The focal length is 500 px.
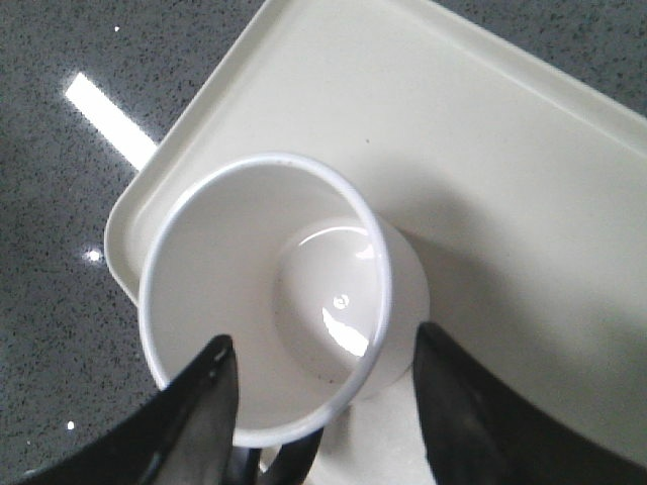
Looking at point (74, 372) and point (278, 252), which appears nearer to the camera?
point (278, 252)

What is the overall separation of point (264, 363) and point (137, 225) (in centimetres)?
13.3

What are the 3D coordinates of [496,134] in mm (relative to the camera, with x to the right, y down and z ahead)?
(81, -44, 229)

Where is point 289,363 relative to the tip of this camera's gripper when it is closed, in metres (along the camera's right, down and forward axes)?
(-0.018, 0.032, 0.125)

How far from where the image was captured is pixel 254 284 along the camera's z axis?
9.45 inches

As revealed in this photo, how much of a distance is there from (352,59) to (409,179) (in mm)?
76

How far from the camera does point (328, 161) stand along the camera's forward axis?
0.262m

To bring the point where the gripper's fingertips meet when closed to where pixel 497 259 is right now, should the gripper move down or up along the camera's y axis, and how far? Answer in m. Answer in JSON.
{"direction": "up", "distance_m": 0.020}

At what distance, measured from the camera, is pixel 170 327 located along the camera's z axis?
0.617ft

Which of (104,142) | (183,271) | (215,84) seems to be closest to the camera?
(183,271)

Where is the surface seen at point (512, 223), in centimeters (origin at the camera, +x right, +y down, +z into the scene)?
(8.4, -0.3, 22.0)

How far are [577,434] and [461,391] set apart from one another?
1.9 centimetres

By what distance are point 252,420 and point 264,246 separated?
0.091m

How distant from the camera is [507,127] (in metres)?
0.228

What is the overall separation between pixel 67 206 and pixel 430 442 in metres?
0.305

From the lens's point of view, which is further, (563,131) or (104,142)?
(104,142)

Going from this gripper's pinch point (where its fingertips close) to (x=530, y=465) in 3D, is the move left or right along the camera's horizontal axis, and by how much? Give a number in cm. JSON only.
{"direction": "right", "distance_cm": 2.3}

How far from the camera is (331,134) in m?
0.264

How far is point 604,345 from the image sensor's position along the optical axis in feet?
0.650

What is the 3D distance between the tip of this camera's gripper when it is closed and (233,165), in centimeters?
8.9

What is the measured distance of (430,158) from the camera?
240mm

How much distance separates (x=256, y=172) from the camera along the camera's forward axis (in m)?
0.181

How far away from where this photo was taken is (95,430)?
29.2cm

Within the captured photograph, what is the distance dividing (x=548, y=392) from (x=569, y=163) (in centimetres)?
9.6

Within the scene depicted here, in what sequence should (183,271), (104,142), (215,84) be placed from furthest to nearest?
(104,142) → (215,84) → (183,271)

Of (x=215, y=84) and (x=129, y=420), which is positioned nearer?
(x=129, y=420)

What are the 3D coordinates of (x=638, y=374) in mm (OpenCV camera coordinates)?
(122, 55, 192)
